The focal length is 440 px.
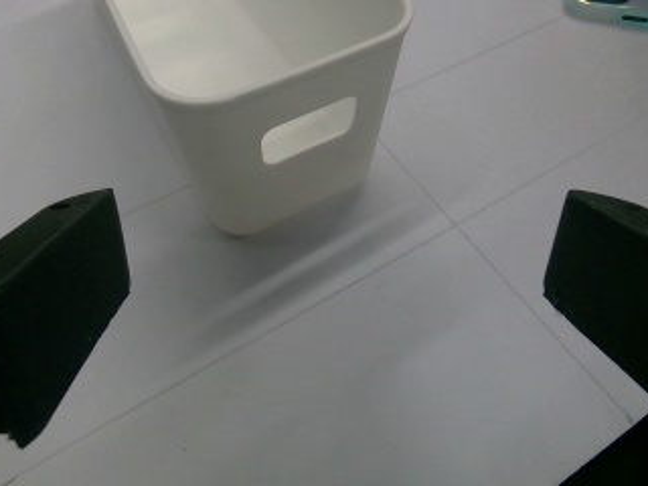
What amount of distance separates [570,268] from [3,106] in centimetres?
31.1

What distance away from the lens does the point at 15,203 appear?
0.736 ft

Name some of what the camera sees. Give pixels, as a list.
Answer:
- white bin [284,130]

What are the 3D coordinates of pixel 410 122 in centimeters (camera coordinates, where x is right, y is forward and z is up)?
(4.9, 25.6, 7.0)

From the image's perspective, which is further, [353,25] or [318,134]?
[318,134]

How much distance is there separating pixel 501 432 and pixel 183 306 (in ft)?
0.471

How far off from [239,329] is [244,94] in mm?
104

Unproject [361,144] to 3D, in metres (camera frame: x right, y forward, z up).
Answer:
(0.016, 0.196, 0.044)

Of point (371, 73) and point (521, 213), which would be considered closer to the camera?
point (371, 73)

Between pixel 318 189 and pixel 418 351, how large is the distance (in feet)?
0.281

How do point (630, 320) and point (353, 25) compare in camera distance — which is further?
point (353, 25)

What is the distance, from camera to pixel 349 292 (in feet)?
0.668

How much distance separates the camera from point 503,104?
0.866 ft

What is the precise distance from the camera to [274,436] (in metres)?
0.173

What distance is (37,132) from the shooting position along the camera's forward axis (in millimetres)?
249

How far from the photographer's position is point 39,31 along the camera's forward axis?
11.59 inches

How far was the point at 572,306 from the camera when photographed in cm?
8.2

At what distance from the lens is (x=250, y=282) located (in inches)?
8.07
